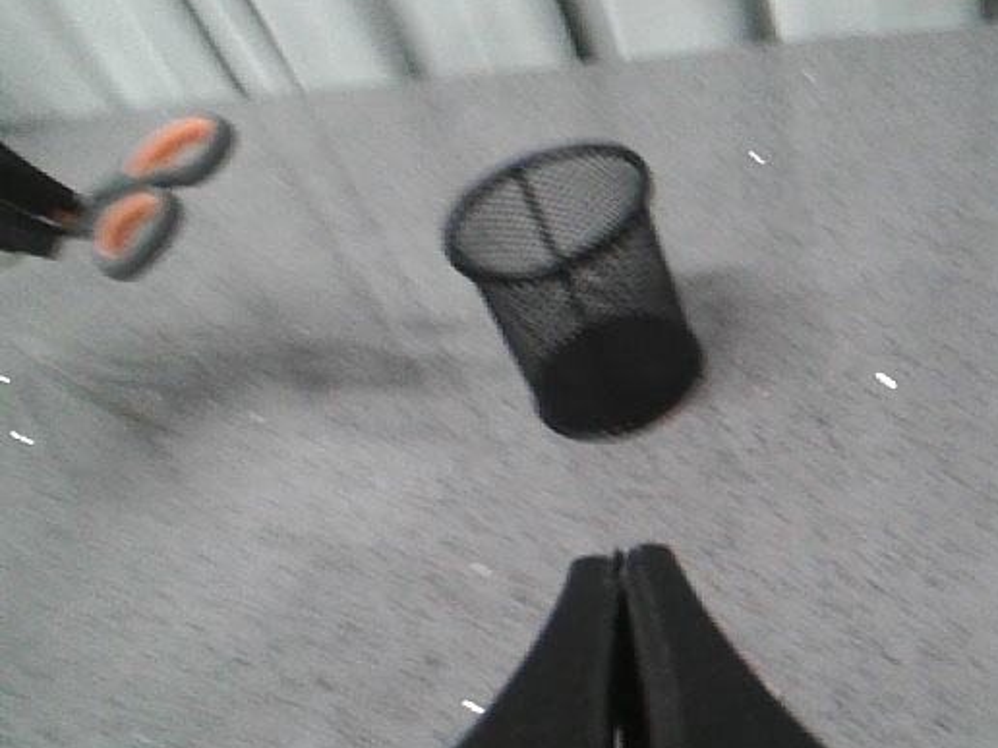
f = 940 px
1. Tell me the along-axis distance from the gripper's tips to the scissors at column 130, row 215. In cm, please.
Around 28.4 cm forward.
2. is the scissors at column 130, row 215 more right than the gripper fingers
No
